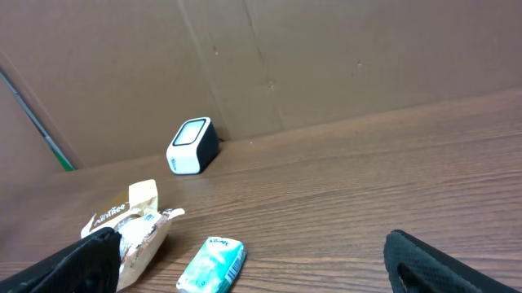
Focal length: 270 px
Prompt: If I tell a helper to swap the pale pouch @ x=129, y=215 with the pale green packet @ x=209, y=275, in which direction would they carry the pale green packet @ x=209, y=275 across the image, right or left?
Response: left

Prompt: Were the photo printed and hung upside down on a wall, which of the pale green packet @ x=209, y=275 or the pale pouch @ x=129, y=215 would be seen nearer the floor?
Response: the pale pouch

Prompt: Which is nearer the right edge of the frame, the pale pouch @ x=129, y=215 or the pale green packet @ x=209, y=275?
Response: the pale green packet

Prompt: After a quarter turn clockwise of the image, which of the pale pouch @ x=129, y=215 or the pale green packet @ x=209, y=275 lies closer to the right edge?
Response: the pale pouch

